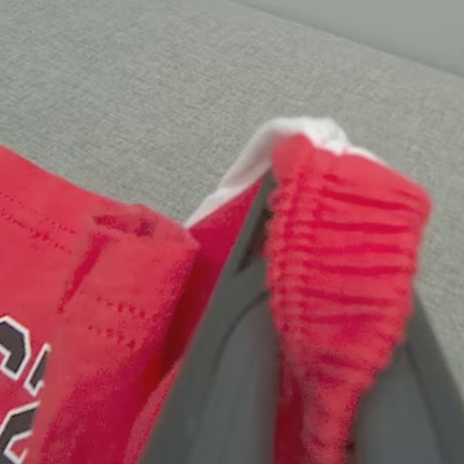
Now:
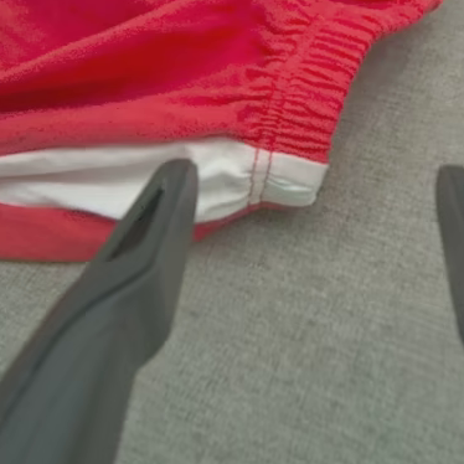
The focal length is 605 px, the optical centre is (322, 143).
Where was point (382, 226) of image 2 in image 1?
out of view
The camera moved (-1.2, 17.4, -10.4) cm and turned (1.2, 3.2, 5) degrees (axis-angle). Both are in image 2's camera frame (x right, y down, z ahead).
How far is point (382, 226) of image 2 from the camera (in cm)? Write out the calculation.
In image 1: out of view, so can't triangulate
Depth ≈ 16.6 cm
